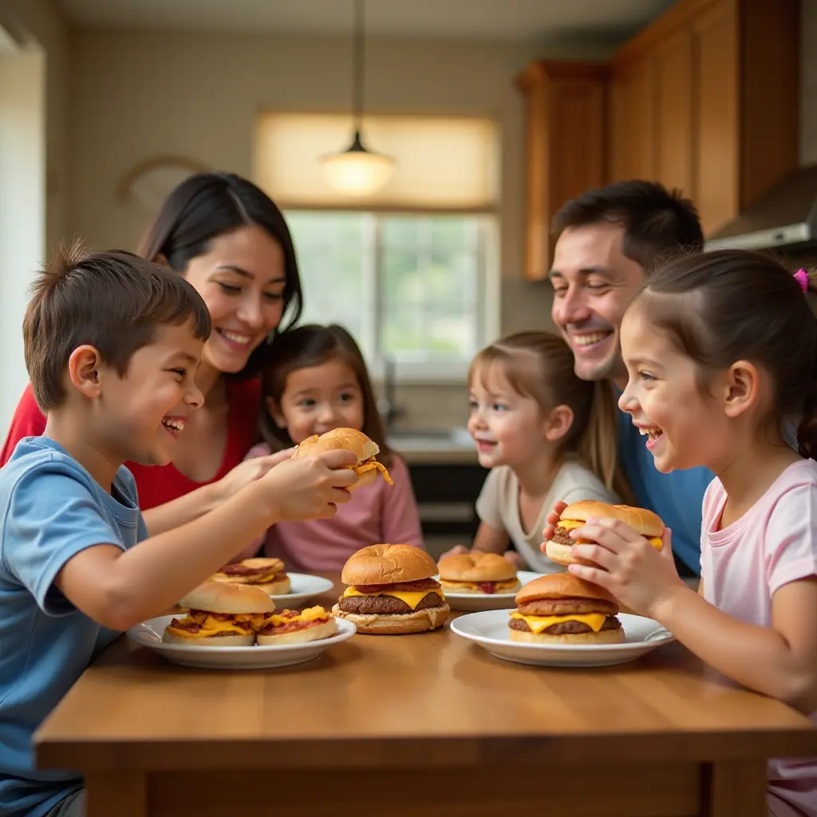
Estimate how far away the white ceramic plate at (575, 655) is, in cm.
123.4
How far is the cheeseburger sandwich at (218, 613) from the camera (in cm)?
127.7
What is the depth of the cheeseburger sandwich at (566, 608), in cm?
127.9
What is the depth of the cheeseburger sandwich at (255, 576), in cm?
171.3
